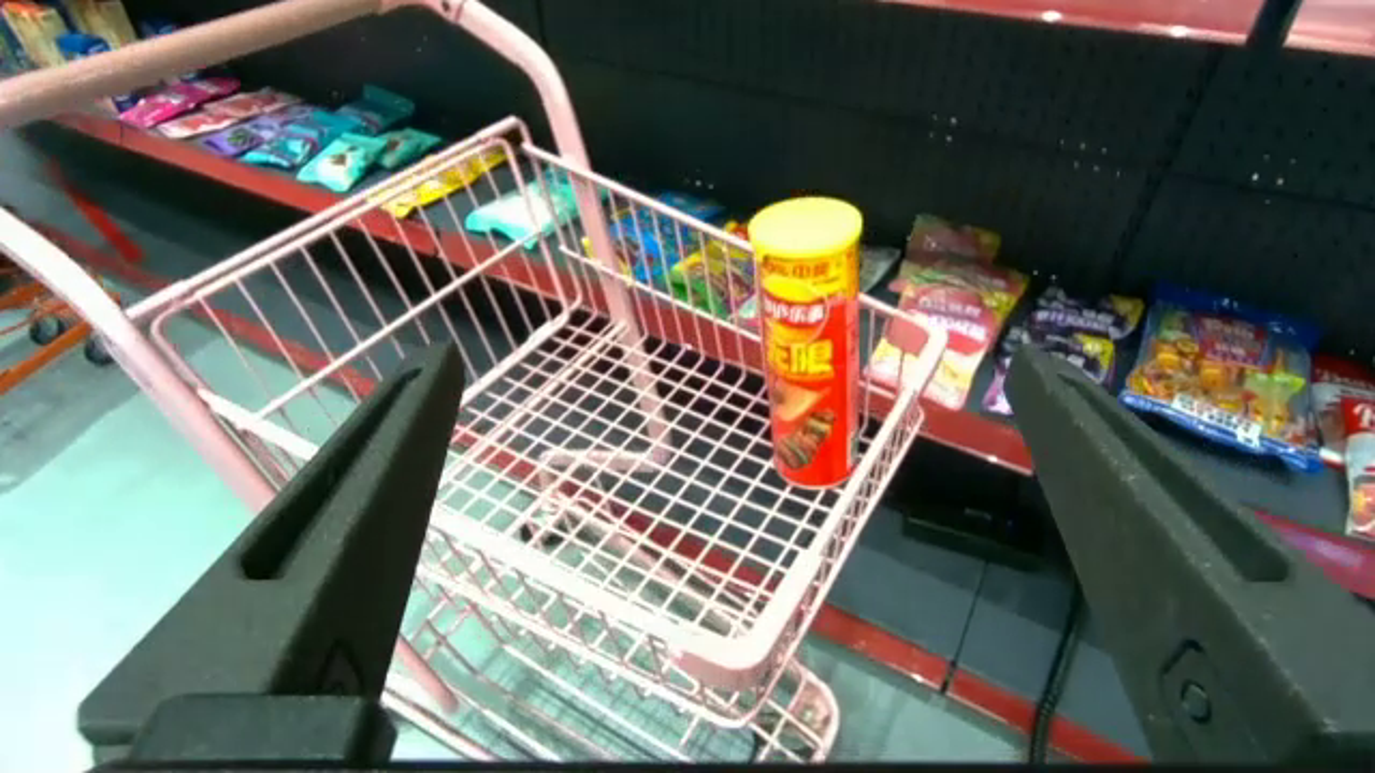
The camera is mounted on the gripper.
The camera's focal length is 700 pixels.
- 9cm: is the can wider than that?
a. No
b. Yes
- a. No
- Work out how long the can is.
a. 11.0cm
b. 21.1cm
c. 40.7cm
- b. 21.1cm
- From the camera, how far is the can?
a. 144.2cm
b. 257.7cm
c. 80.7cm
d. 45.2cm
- d. 45.2cm
